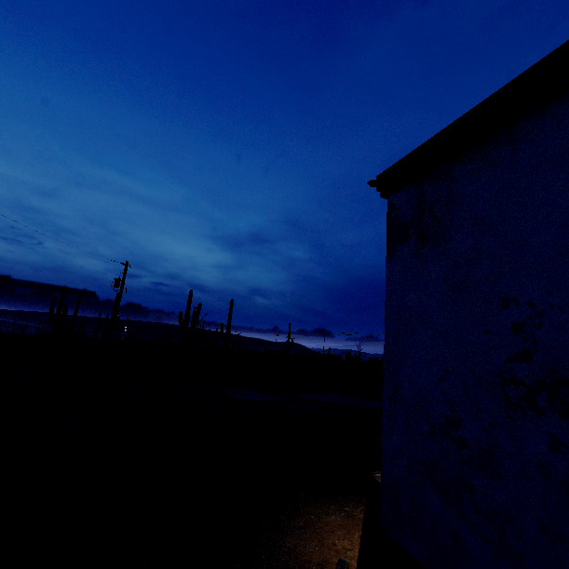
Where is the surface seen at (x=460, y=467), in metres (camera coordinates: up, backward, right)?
(-1.26, -2.05, 1.23)

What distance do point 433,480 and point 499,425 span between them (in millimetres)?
723

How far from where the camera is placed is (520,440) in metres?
1.75

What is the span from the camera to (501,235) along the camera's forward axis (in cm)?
203

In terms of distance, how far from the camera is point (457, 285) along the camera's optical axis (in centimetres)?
228

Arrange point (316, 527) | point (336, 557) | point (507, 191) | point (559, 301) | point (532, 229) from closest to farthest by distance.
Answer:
point (559, 301), point (532, 229), point (507, 191), point (336, 557), point (316, 527)

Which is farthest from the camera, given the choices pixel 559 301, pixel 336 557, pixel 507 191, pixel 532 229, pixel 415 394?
pixel 336 557

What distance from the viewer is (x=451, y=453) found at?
213 cm

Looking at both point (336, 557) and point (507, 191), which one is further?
point (336, 557)

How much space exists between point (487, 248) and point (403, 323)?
0.95 m

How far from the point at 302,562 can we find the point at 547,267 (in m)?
3.86

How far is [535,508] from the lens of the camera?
163cm

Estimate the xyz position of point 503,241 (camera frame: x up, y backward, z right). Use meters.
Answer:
(0.30, -2.01, 1.51)

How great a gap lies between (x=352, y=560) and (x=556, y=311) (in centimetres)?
364

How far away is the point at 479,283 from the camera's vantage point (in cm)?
212

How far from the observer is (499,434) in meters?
1.85

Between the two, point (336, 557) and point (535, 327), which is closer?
point (535, 327)

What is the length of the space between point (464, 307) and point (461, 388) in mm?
585

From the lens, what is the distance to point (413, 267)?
8.92 feet

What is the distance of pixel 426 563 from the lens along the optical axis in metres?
2.17

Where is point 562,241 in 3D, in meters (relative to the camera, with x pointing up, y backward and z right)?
(0.25, -1.70, 1.63)

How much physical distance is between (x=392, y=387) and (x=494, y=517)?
1.08 metres
